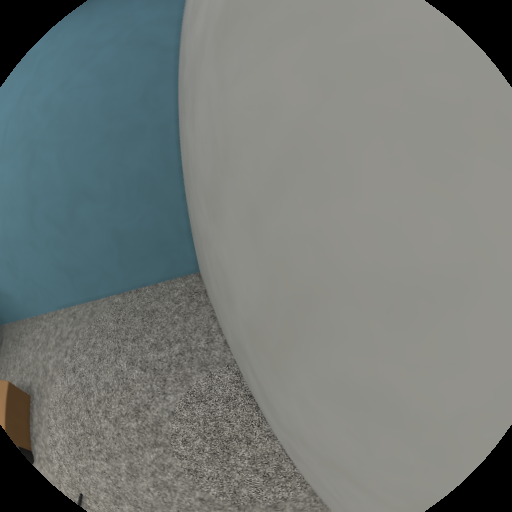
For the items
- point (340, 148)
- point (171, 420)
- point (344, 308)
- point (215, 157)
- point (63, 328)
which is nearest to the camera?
point (340, 148)

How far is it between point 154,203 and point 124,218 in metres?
0.345

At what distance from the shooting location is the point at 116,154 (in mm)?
1114

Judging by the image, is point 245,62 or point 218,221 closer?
point 245,62

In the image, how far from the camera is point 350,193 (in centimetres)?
11.5

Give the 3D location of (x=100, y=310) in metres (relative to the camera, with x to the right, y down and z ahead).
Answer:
(-1.809, 0.634, 1.544)

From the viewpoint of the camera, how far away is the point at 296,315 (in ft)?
0.765

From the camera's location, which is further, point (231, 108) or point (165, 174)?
point (165, 174)

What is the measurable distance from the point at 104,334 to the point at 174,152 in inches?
75.16

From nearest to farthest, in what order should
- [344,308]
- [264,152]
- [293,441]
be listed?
[344,308] → [264,152] → [293,441]

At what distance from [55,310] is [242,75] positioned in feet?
10.325

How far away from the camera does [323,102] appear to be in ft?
0.333

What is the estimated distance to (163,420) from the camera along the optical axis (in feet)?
2.648

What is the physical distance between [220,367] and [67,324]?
1994 millimetres

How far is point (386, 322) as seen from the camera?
0.348 feet

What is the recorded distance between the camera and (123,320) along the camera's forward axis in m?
1.493

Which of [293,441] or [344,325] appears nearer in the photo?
[344,325]

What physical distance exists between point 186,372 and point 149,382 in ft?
1.093

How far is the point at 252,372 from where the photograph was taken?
713 mm

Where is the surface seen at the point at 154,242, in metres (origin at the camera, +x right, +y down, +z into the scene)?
(-1.061, -0.141, 1.727)

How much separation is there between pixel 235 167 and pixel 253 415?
1.380 m

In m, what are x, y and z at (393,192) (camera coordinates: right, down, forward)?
(0.081, -0.038, 0.084)

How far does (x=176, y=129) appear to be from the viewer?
1.256 meters
